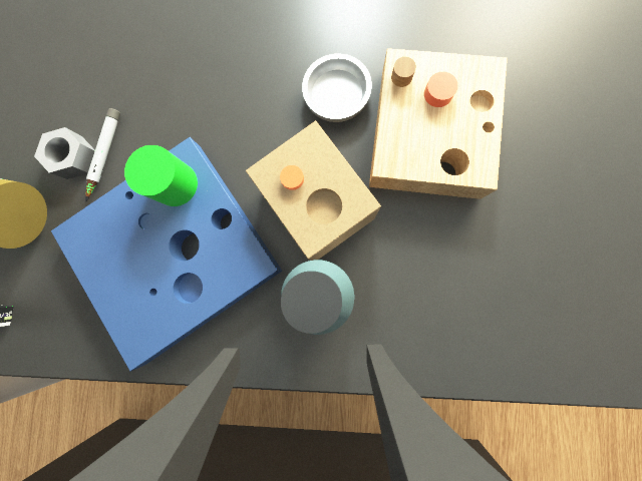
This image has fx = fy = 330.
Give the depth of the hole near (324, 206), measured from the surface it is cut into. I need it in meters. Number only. 0.008
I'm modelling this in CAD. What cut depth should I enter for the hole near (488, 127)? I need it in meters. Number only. 0.010
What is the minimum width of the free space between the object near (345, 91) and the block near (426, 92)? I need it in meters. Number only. 0.009
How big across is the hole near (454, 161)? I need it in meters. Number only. 0.023
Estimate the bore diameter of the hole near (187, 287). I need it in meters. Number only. 0.026
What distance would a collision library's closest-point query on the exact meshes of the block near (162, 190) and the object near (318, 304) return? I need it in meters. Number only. 0.019
